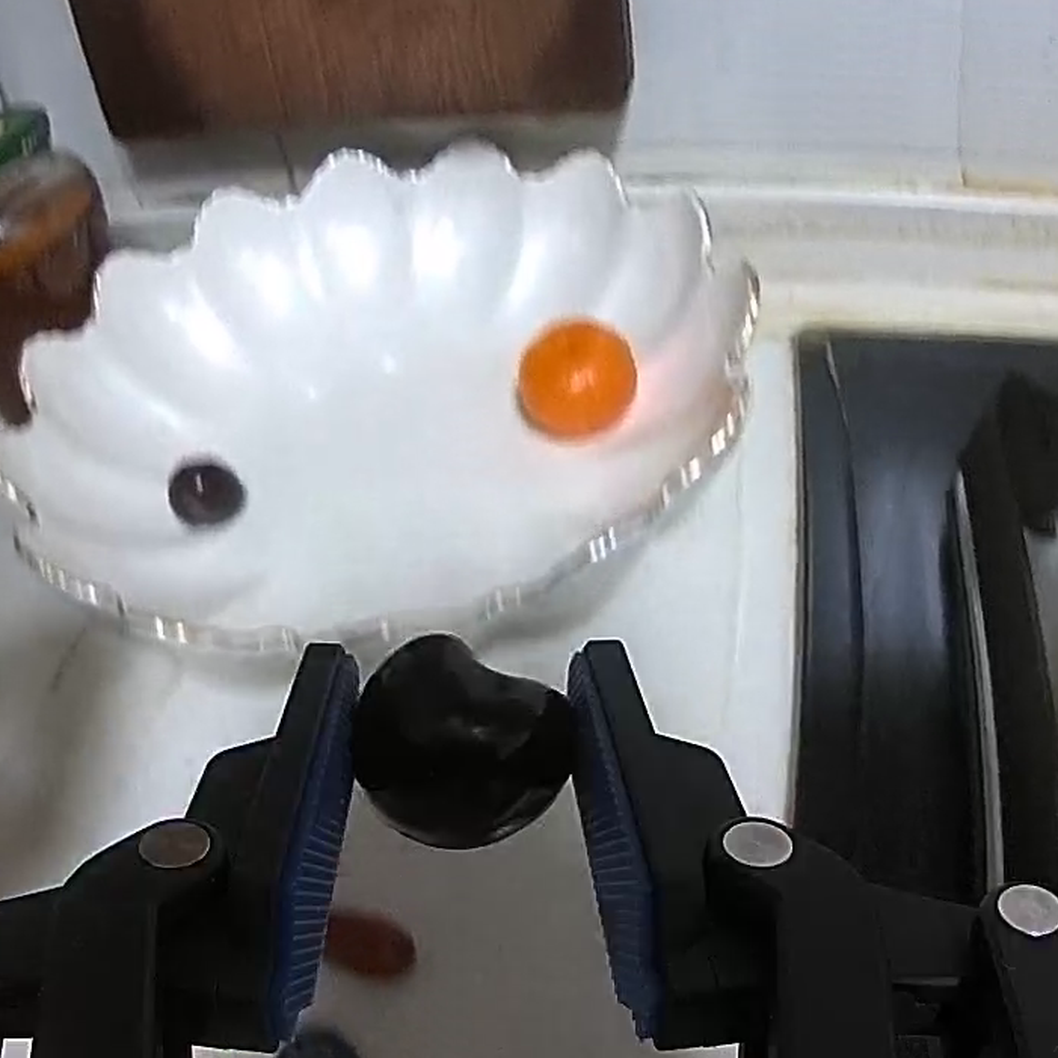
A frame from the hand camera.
If the white scalloped dish at (335, 343) stays put, does the dark fruit at (461, 752) need a nudge closer to the camera or farther from the camera to meet it?
[A] closer [B] farther

[B]

Is the dark fruit at (461, 752) less than 2 inches wide?
[A] No [B] Yes

[B]

Choose right or left: which way should the white scalloped dish at (335, 343) move to be centred horizontally in this photo?
[A] left [B] right

[B]

Vertical direction only, in the image: which way is the dark fruit at (461, 752) from the white scalloped dish at (335, 343), up or down?
[A] up [B] down

[B]

